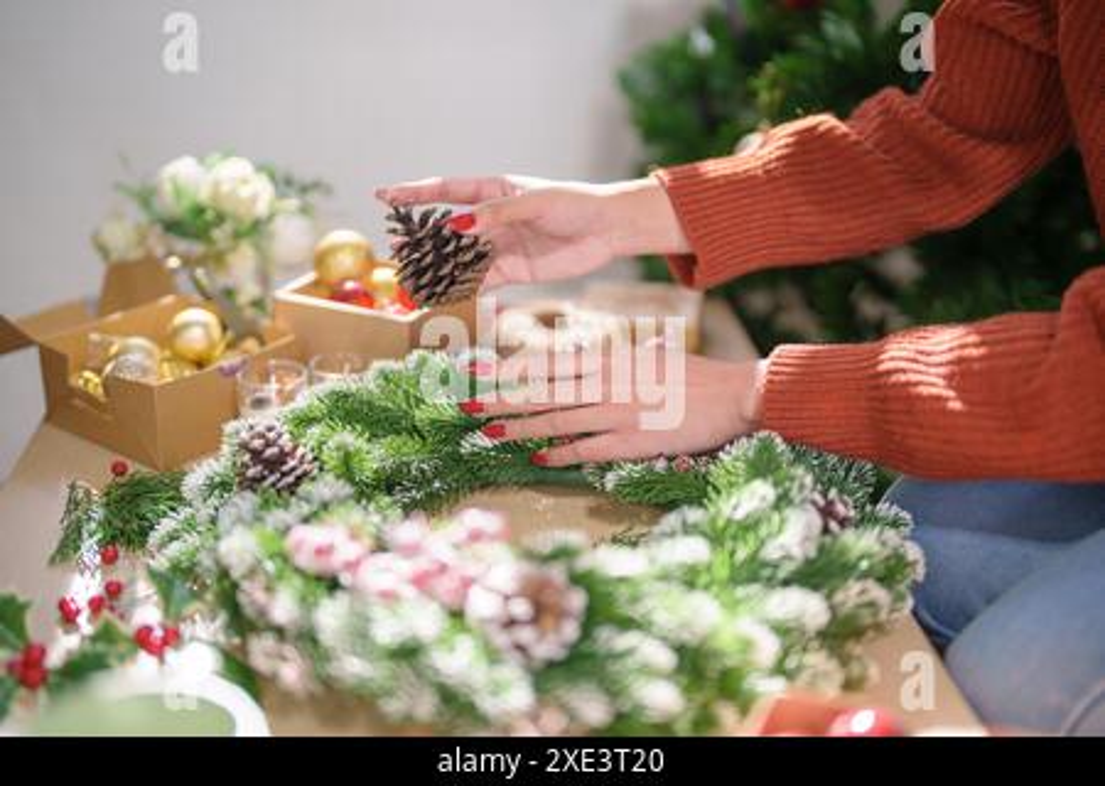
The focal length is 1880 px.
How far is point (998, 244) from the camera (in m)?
1.479
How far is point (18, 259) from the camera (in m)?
1.727
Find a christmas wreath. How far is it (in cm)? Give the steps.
Position in the image: (480, 595)
Edge pixels: (67, 529), (907, 603)
Size in the image = √((907 − 67)² + (603 − 529)²) = 843 px
Physical size ≈ 41.7 cm
Depth = focal length × physical size / size in the image = 1880 × 41.7 / 843 = 93.0 cm
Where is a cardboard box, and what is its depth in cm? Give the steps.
Position in the image: (364, 325)
Edge pixels: (273, 313), (475, 335)
Size in the image = √((475 − 273)² + (335 − 313)²) = 203 px
Physical size ≈ 14.1 cm
Depth = focal length × physical size / size in the image = 1880 × 14.1 / 203 = 130.6 cm
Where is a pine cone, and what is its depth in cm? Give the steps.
Position in the image: (529, 612)
Edge pixels: (470, 590), (580, 630)
Size in the image = √((580 − 470)² + (630 − 590)²) = 117 px
Physical size ≈ 5.6 cm
Depth = focal length × physical size / size in the image = 1880 × 5.6 / 117 = 90.0 cm
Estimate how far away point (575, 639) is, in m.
0.890
